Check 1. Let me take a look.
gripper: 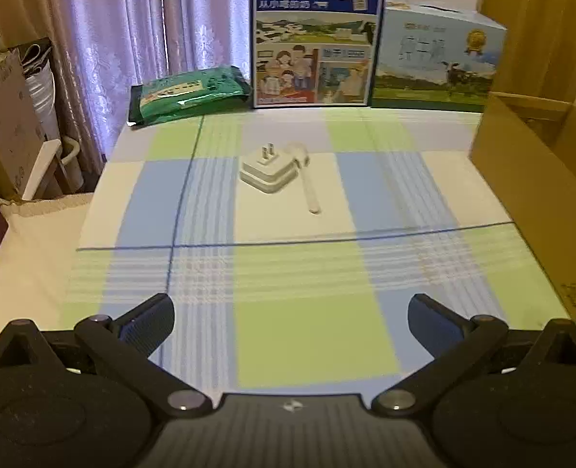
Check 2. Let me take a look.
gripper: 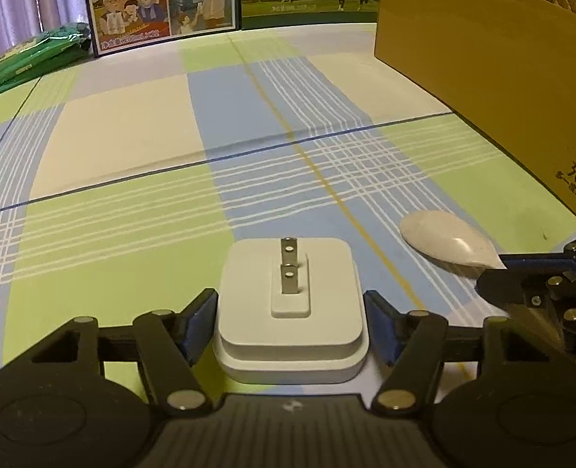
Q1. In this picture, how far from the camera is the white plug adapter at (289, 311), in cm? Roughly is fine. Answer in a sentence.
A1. The camera is 13 centimeters from the white plug adapter at (289, 311).

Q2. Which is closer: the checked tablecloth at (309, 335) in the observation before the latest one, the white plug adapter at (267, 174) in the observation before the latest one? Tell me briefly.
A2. Closer: the checked tablecloth

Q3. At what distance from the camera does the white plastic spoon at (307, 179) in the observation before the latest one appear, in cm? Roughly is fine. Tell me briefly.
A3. Depth: 49 centimeters.

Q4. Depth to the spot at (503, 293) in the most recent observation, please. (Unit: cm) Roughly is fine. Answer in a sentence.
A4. The camera is 16 centimeters from the spot at (503, 293) in the most recent observation.

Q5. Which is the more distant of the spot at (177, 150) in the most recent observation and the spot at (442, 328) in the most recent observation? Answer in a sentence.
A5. My answer is the spot at (177, 150) in the most recent observation.

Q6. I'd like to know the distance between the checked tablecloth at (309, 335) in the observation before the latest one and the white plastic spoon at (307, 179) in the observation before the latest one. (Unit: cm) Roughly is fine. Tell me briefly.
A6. ~23 centimeters

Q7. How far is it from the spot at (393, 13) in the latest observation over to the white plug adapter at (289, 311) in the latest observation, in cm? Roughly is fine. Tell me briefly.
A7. Just about 37 centimeters.

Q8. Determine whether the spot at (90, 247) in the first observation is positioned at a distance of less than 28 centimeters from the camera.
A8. No

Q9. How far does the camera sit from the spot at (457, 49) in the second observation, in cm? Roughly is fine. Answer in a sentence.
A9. The camera is 28 centimeters from the spot at (457, 49) in the second observation.

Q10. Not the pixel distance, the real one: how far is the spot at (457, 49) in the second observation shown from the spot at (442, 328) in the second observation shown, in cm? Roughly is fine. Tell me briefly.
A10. Roughly 30 centimeters.

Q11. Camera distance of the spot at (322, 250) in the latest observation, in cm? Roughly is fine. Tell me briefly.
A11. Roughly 15 centimeters.

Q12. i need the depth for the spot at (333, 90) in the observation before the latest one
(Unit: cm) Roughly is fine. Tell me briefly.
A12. Maybe 62 centimeters.

